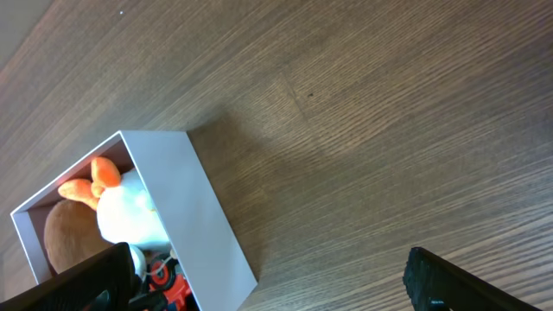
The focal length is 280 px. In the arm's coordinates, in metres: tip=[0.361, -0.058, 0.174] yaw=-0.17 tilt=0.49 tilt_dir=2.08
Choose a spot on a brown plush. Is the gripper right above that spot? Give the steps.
Brown plush: pixel (73, 241)
Where the gripper would land: (336, 181)
Offset right in the picture ≈ -0.258 m
Offset up in the picture ≈ -0.067 m
Picture right, in the arm's axes = (cos(yaw), sin(yaw)) = (cos(-0.17), sin(-0.17)) = (0.986, -0.169)
Picture up, in the arm's axes = (-sin(yaw), cos(yaw)) = (0.169, 0.986)
Move = offset right × picture right + offset up × picture up = -0.258 × (0.986, -0.169) + (-0.067) × (0.169, 0.986) = (-0.266, -0.022) m
Goal = tip + move = (0.361, -0.058) + (-0.266, -0.022) = (0.095, -0.080) m
Distance to move = √((-0.266)² + (-0.022)²) = 0.267 m
Lined up (within 0.02 m)? 0.267 ≥ 0.02, so no
